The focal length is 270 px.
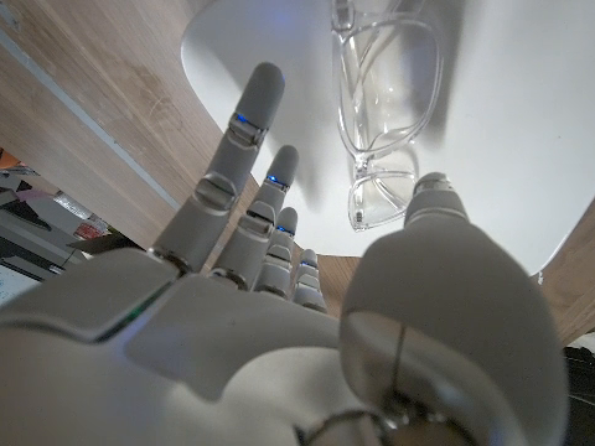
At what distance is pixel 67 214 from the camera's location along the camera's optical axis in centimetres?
157.2

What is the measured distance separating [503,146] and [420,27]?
0.227ft

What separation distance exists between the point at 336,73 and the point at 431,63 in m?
0.04

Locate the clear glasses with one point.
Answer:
[386,118]

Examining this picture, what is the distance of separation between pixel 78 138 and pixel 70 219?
5.266ft

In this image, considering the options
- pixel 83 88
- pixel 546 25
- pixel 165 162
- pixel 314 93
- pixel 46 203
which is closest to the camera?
pixel 546 25

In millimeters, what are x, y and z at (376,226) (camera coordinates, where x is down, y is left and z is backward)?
(2, -63, -214)

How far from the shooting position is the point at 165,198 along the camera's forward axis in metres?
0.36

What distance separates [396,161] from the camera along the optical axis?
0.17 metres

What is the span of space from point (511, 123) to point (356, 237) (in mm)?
137

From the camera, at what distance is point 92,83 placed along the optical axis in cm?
23.7

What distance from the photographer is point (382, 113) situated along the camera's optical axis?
0.481 feet

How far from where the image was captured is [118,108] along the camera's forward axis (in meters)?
0.25

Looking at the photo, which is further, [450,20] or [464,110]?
[464,110]

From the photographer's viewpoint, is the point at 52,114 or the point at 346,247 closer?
the point at 346,247

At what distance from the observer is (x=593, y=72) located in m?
0.10

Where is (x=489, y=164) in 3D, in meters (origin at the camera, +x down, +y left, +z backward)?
(-0.030, -0.105, -0.142)

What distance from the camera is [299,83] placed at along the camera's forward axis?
15.1cm
